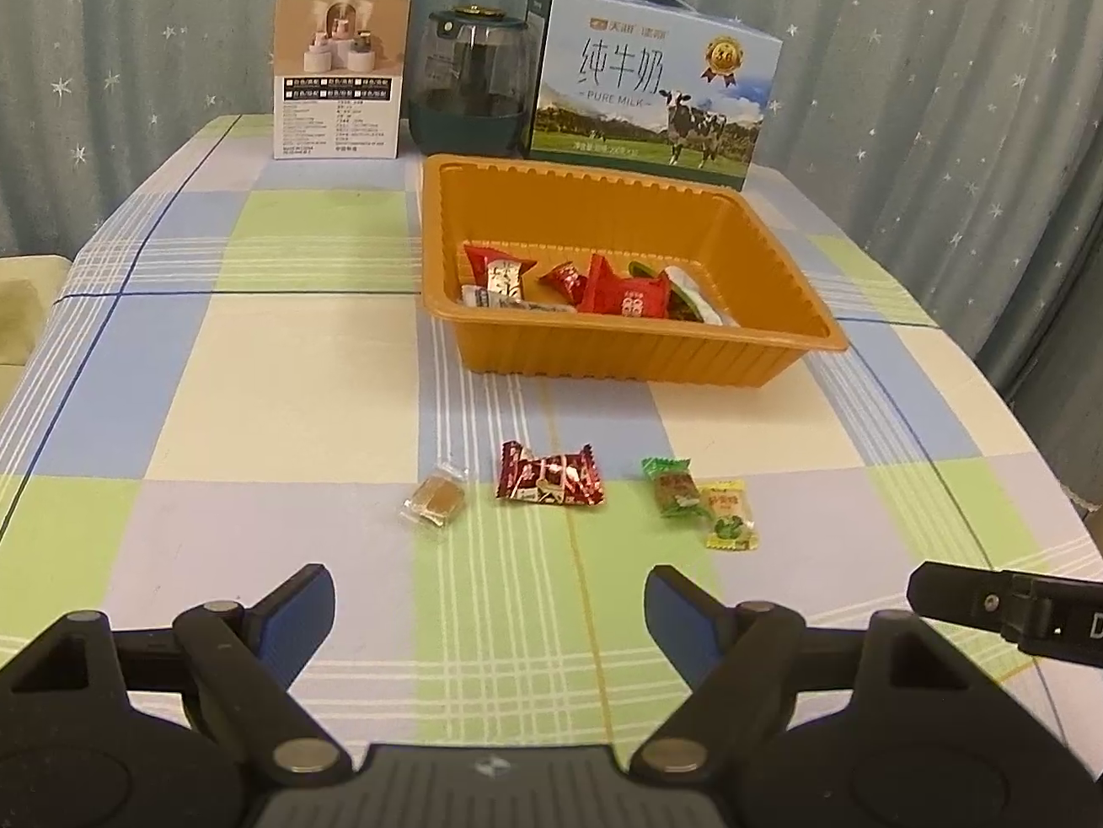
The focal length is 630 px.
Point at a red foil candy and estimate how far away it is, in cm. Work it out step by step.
Position in the image: (551, 480)
Edges: (500, 471), (599, 475)
Size in pixels = √((599 - 500)² + (475 - 471)²) = 99 px
True size ≈ 5.2 cm
Distance = focal length × true size / size in pixels = 630 × 5.2 / 99 = 33.1 cm
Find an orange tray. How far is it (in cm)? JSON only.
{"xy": [551, 213], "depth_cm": 48.8}
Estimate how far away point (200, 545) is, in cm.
27.3
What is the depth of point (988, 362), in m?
1.165
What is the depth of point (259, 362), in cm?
37.1
